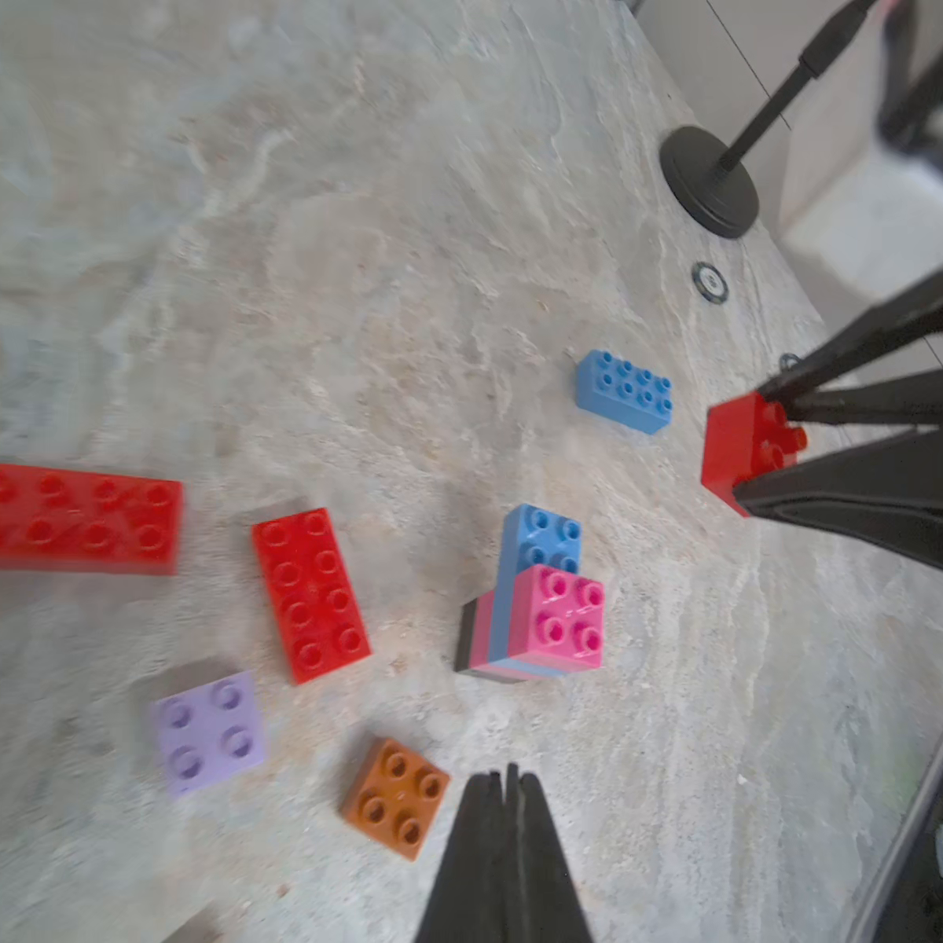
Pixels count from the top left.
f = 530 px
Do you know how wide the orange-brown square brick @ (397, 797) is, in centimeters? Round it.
3 cm
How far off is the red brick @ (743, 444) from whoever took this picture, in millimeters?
193 mm
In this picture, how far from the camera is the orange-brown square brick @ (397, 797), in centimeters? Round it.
20 cm
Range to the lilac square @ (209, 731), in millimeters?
181 mm
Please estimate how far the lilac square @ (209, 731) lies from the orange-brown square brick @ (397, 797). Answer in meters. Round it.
0.07 m
